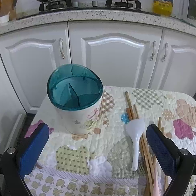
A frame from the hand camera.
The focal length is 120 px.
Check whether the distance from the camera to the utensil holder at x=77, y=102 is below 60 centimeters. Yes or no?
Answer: Yes
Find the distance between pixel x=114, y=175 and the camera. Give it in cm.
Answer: 23.3 centimeters
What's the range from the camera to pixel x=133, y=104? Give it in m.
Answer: 0.388 meters
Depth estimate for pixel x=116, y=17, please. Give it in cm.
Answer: 42.4 centimeters
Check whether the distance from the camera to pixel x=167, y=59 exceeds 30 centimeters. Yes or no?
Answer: Yes
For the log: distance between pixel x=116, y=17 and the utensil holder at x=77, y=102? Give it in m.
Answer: 0.385 meters
